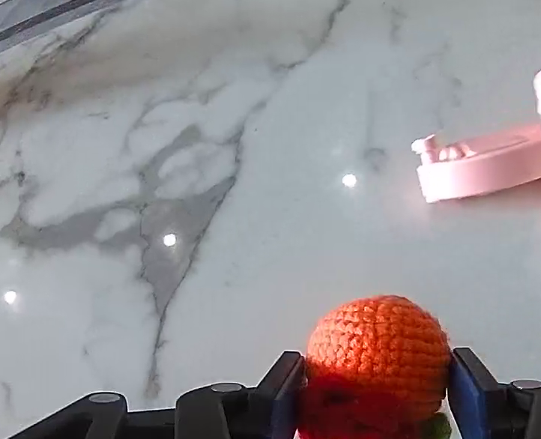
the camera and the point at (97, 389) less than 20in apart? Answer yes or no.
yes
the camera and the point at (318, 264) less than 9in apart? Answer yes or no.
no
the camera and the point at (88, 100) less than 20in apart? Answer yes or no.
yes
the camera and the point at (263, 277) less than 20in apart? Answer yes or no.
yes
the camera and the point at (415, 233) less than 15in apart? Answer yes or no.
yes
